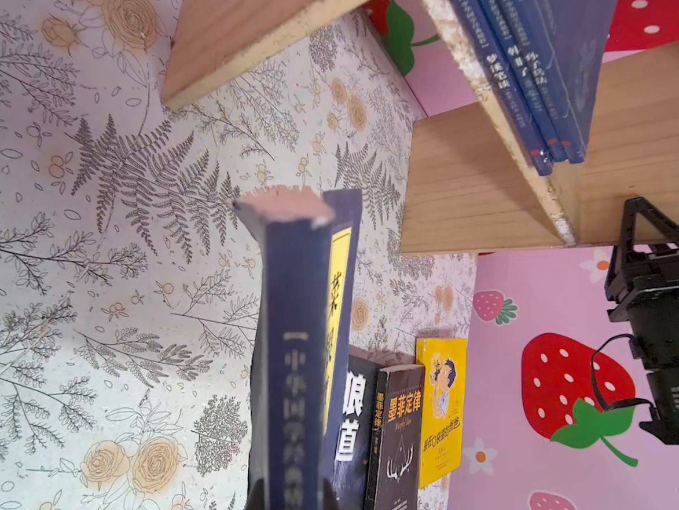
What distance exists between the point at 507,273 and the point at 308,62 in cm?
59.5

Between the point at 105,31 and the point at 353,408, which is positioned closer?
the point at 105,31

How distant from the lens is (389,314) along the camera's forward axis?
21.75 inches

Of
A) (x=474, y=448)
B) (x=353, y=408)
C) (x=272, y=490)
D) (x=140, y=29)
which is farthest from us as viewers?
(x=474, y=448)

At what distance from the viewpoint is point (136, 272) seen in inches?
10.64

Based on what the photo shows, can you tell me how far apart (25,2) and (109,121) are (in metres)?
0.075

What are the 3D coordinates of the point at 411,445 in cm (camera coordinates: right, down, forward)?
(9.8, 25.3, 55.3)

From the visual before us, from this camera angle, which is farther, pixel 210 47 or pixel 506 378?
pixel 506 378

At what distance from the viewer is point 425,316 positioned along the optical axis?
2.102 ft

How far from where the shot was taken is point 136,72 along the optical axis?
0.910 ft

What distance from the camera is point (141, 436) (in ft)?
0.878

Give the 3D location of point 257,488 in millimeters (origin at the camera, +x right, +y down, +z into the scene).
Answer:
(-19, 49, 84)

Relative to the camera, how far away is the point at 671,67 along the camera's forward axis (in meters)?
0.425

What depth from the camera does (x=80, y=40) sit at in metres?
0.248

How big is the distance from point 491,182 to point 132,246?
423 mm

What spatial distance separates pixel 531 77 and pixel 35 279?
306 mm

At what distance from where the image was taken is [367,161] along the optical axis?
517 mm

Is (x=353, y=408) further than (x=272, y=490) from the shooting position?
Yes

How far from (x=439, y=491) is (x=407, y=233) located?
41.7 cm

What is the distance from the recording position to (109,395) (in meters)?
0.251

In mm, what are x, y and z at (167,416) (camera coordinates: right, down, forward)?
(-134, 118, 284)

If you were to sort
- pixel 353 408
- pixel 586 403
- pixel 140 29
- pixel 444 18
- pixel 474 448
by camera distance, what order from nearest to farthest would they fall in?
1. pixel 444 18
2. pixel 140 29
3. pixel 353 408
4. pixel 586 403
5. pixel 474 448

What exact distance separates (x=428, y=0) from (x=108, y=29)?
0.723ft
